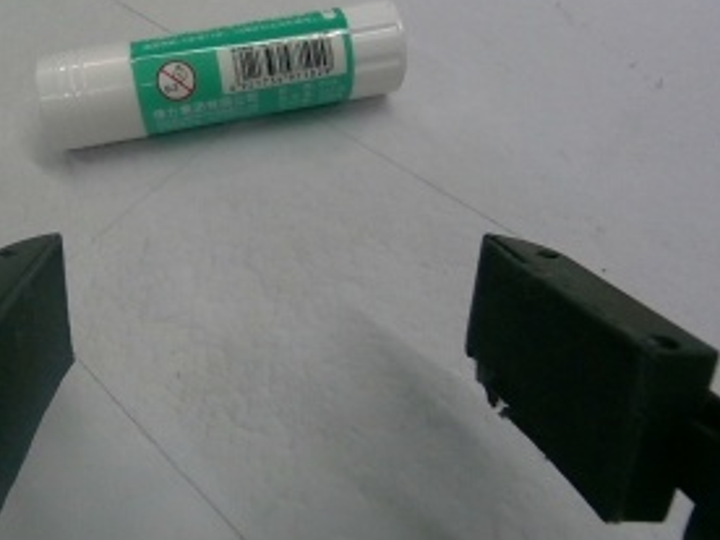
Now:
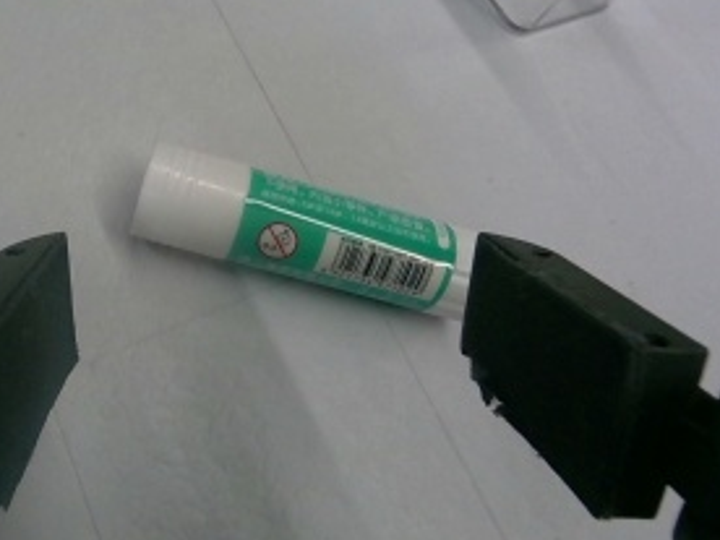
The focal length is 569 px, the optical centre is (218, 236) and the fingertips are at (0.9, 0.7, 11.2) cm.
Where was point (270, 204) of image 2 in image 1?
[154, 55]
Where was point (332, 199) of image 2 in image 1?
[210, 31]
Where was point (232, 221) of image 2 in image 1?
[128, 84]
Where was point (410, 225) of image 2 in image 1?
[292, 16]
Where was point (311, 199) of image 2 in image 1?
[190, 35]
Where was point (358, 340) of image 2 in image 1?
[310, 150]
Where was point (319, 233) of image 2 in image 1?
[209, 55]
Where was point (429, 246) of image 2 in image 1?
[316, 23]
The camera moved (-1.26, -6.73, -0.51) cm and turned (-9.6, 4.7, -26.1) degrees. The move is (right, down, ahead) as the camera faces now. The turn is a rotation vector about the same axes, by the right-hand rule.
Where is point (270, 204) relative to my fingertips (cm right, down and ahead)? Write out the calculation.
In image 1: (154, 55)
Lens distortion: small
Corrected for the turn = (154, 55) rotated by (9.6, -4.7, 26.1) degrees = (218, -77)
Shift in y = -77 - 204 = -281 px
Pixels from centre = -77 - 236 = -313 px
Depth = (focal length × move down - pixels from centre × move ahead) / shift = (569 × (-6.73) - (-313) × (-0.51)) / (-281) = (-3829.37 - 159.63) / (-281) = -3989 / (-281) = 14.2 cm
Right of the camera = (x - centre x) × depth / focal length = (270 - 218) × 14.2 / 569 = 1.3 cm
Down from the camera = (y - centre y) × depth / focal length = (204 - 236) × 14.2 / 569 = -0.8 cm
Offset = (right, down, depth) - fingertips = (1.3, -0.8, 14.2) - (0.9, 0.7, 11.2) = (0.4, -1.5, 3.0) cm
If I closed now, would that point be between the fingertips? no
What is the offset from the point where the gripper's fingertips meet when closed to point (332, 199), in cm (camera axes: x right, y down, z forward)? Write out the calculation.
In image 1: (210, 31)
Lens distortion: small
Corrected for the turn = (210, 31) rotated by (9.6, -4.7, 26.1) degrees = (283, -72)
Shift in y = -72 - 199 = -271 px
Pixels from centre = -72 - 236 = -308 px
Depth = (focal length × move down - pixels from centre × move ahead) / shift = (569 × (-6.73) - (-308) × (-0.51)) / (-271) = (-3829.37 - 157.08) / (-271) = -3986.45 / (-271) = 14.7 cm
Right of the camera = (x - centre x) × depth / focal length = (332 - 218) × 14.7 / 569 = 2.9 cm
Down from the camera = (y - centre y) × depth / focal length = (199 - 236) × 14.7 / 569 = -1.0 cm
Offset = (right, down, depth) - fingertips = (2.9, -1.0, 14.7) - (0.9, 0.7, 11.2) = (2.0, -1.7, 3.5) cm
If I closed now, would that point be between the fingertips? no
